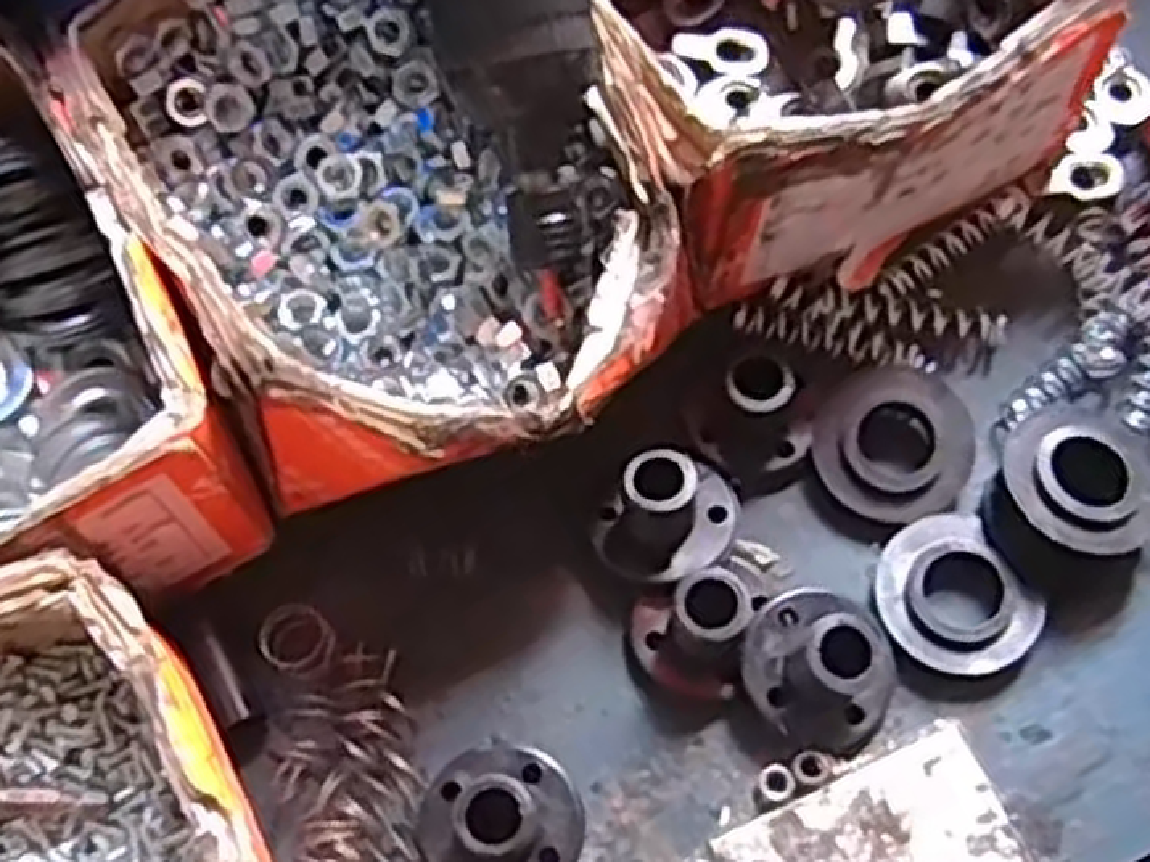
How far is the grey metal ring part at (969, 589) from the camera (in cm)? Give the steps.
Edges: (897, 531), (1010, 674)
True size: about 5.1 cm
Size in pixels = sqrt((1010 - 897)^2 + (674 - 531)^2) = 182 px
Focal length: about 1260 px
Distance from the camera = focal length * true size / size in pixels = 1260 * 5.1 / 182 = 35.3 cm
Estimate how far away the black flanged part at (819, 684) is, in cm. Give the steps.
Edges: (819, 590), (819, 752)
True size: about 4.4 cm
Size in pixels = 752 - 590 = 162 px
Distance from the camera = focal length * true size / size in pixels = 1260 * 4.4 / 162 = 34.2 cm
